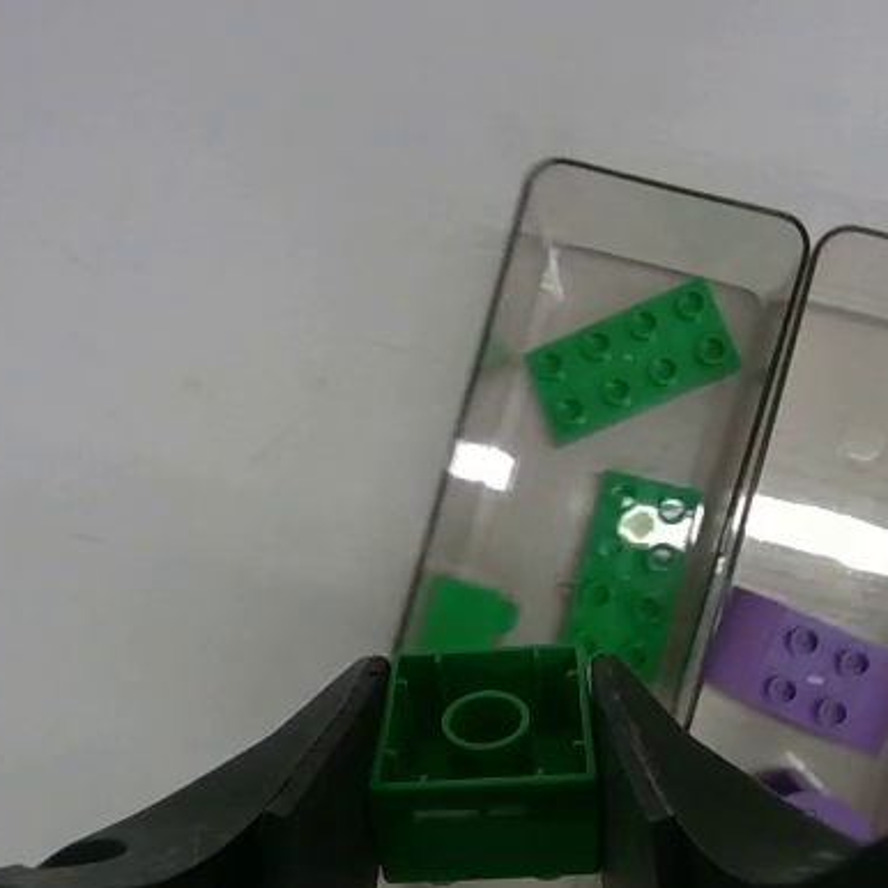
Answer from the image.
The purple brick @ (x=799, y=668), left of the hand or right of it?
right

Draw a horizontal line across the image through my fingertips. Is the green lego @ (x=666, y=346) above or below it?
above

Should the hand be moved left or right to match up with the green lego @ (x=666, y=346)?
right

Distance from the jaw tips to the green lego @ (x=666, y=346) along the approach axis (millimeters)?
roughly 151 millimeters

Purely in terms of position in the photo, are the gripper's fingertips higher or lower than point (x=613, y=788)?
higher

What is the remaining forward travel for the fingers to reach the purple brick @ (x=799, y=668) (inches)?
roughly 2.6 inches

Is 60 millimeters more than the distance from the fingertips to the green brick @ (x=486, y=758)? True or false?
true

